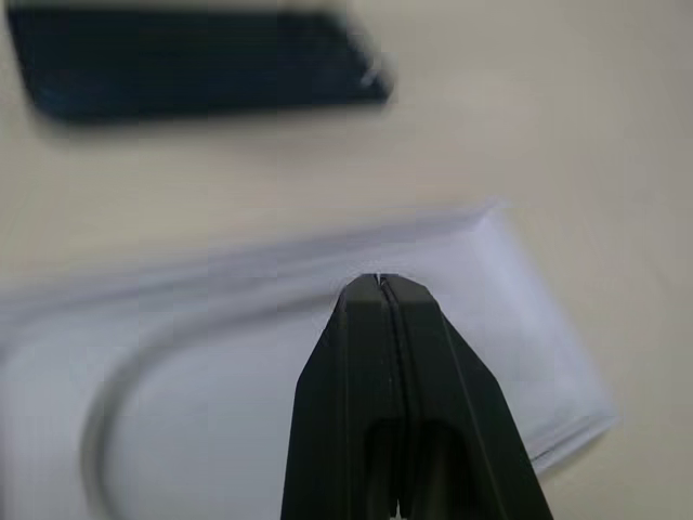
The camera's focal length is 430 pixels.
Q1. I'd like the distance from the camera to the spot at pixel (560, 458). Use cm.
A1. around 13.5 cm

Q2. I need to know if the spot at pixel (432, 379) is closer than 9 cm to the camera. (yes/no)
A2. yes

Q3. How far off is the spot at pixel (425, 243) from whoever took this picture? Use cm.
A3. around 16.2 cm

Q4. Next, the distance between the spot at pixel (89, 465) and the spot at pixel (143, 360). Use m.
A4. around 0.026 m

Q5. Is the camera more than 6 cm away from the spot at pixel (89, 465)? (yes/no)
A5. yes

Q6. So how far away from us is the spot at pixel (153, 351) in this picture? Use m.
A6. around 0.109 m

